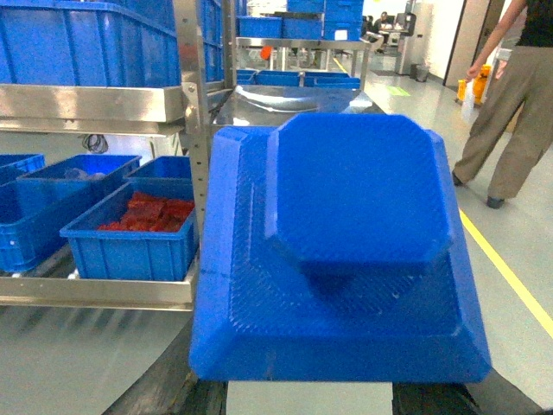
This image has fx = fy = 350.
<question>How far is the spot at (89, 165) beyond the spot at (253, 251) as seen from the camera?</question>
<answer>68.5 in</answer>
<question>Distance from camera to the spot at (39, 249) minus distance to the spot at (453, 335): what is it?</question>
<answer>41.3 in</answer>
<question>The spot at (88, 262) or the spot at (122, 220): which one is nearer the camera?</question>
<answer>the spot at (88, 262)</answer>
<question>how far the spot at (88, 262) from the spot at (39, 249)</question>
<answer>8.8 in</answer>
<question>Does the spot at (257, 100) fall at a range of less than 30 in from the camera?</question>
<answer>no</answer>
